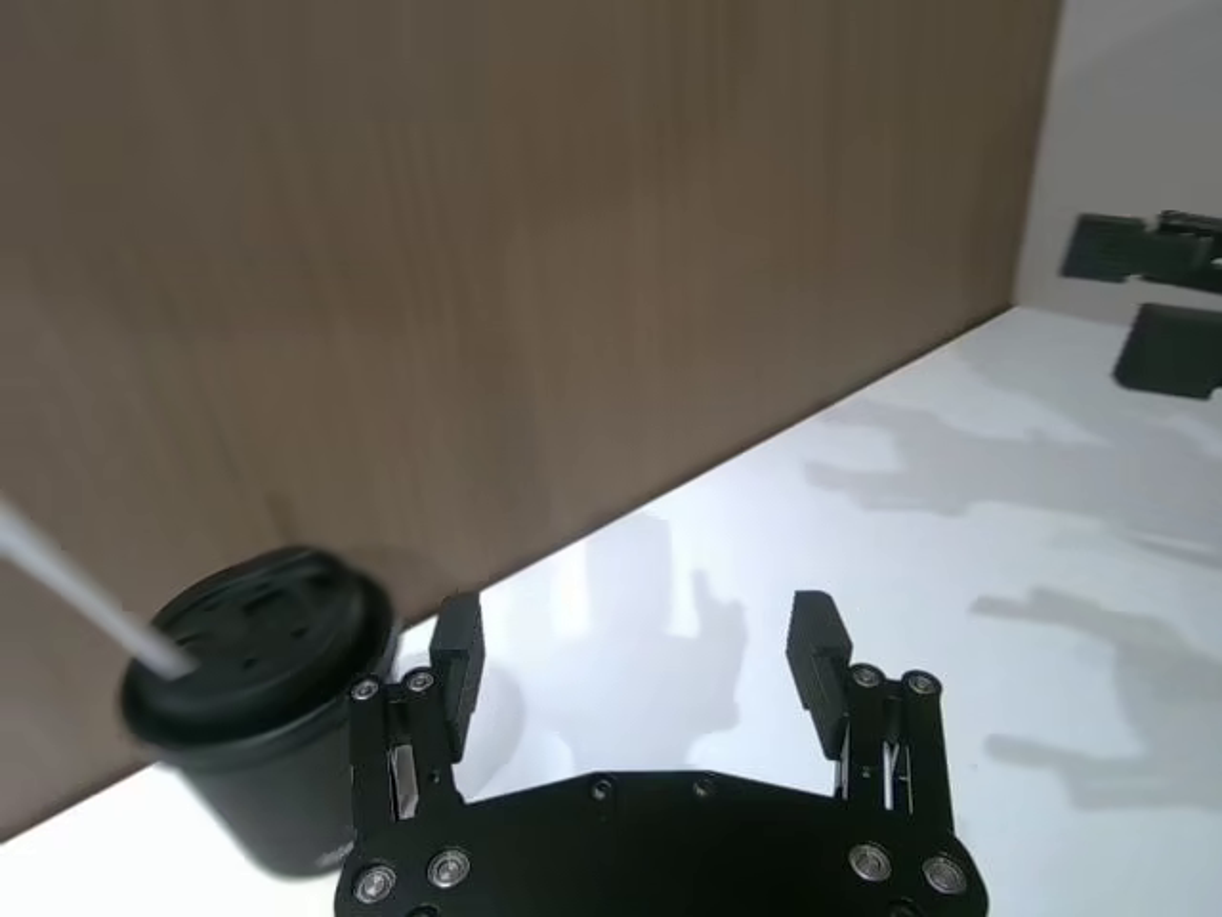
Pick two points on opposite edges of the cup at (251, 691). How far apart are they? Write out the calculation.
True size ≈ 9.2 cm
Edge pixels: (221, 821), (286, 548)
Size in pixels = √((286 − 221)² + (821 − 548)²) = 281 px
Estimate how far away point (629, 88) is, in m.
0.375
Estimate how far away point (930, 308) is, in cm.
66.2
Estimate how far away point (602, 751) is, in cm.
32.7
